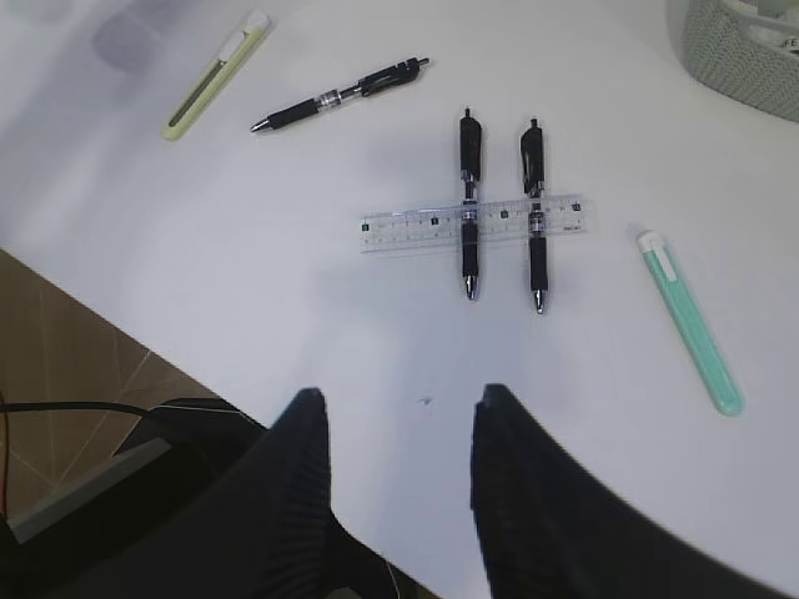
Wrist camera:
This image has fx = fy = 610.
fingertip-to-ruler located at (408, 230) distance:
0.328 m
